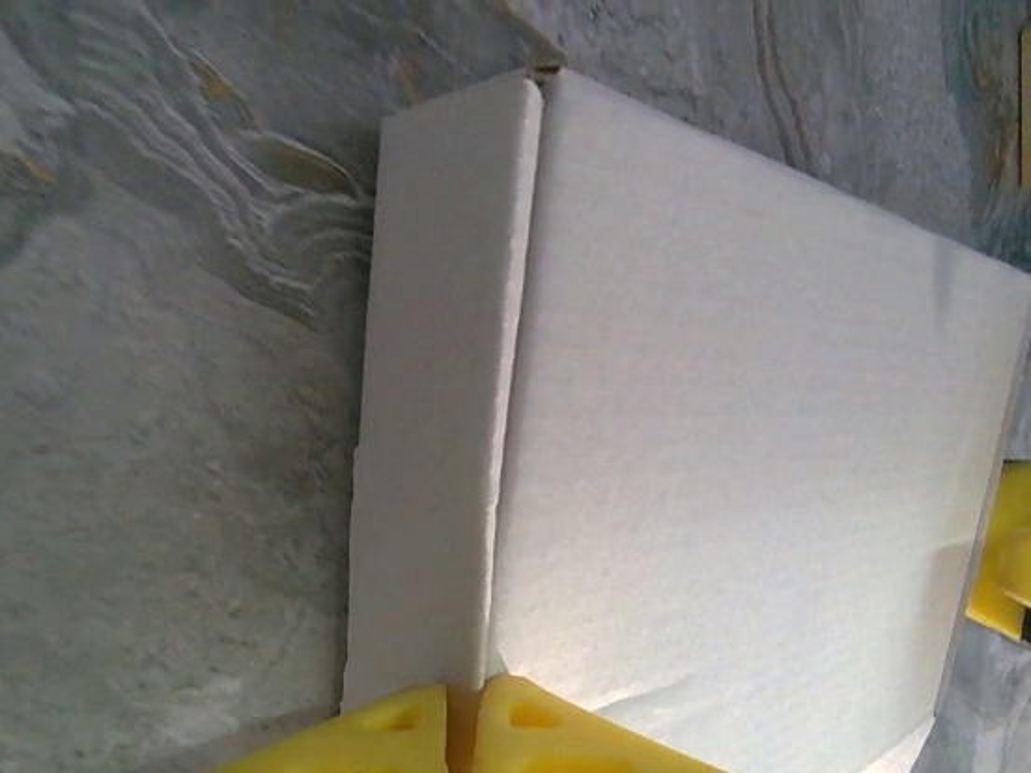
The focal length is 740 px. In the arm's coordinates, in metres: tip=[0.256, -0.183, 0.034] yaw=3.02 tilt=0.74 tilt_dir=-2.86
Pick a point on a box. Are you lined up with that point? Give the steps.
Box: pixel (731, 428)
Spot straight below the gripper: (369, 670)
Error right in the image ≈ 0.050 m
Error up in the image ≈ 0.033 m
Image right, in the arm's axes = (cos(yaw), sin(yaw)) = (cos(3.02), sin(3.02)) = (-0.993, 0.121)
Image up, in the arm's axes = (-sin(yaw), cos(yaw)) = (-0.121, -0.993)
Move = error right * image right + error up * image up = 0.050 * (-0.993, 0.121) + 0.033 * (-0.121, -0.993) = (-0.054, -0.027) m
Target = tip + move = (0.256, -0.183) + (-0.054, -0.027) = (0.202, -0.210) m
Distance to move = sqrt((-0.054)^2 + (-0.027)^2) = 0.060 m
Lined up (within 0.02 m)? 0.060 >= 0.02, so no
